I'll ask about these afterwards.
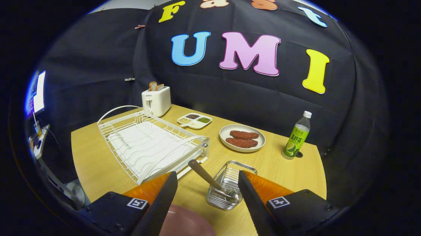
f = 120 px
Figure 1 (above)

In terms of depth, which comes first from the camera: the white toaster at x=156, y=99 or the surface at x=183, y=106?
the white toaster at x=156, y=99
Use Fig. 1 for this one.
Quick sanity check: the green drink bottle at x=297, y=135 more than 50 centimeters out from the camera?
nope
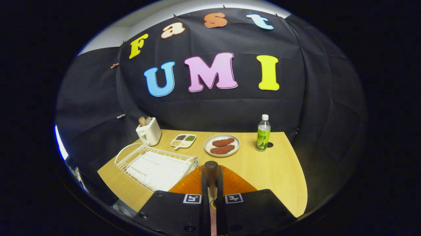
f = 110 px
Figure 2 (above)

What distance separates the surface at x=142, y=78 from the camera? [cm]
73.2 centimeters
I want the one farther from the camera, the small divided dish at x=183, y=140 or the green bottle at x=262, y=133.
the small divided dish
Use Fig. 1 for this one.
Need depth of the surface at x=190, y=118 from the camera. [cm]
64.2 centimeters
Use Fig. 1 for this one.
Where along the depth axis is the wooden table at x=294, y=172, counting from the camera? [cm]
31.9 centimeters
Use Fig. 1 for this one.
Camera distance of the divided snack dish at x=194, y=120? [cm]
61.9 centimeters
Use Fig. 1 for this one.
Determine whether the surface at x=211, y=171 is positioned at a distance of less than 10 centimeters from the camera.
nope
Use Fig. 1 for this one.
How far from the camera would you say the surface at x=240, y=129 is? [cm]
56.9 centimeters
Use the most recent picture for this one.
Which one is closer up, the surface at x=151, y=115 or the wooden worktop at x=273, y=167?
the wooden worktop at x=273, y=167
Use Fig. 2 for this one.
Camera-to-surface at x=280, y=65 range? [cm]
53.7 centimeters
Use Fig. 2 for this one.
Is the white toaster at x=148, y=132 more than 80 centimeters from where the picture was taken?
nope
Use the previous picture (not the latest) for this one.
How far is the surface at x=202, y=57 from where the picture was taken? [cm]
69.7 centimeters
